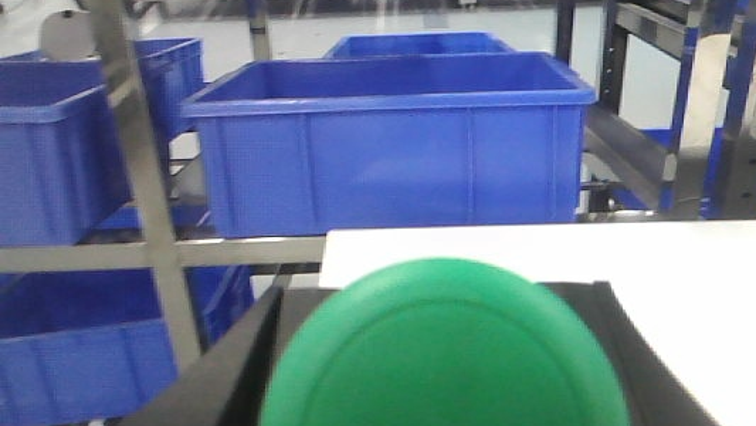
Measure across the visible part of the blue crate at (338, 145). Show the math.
True size ≈ 43.5 cm
Endpoints: (202, 151), (580, 136)
Size in pixels = √((580 − 202)² + (151 − 136)²) = 378 px
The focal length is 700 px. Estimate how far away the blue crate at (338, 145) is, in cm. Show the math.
Depth = focal length × true size ÷ size in pixels = 700 × 43.5 ÷ 378 = 80.6 cm
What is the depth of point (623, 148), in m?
1.134
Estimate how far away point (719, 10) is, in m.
0.748
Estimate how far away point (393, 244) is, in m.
0.735
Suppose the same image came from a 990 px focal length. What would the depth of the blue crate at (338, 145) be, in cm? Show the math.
Depth = focal length × true size ÷ size in pixels = 990 × 43.5 ÷ 378 = 113.9 cm
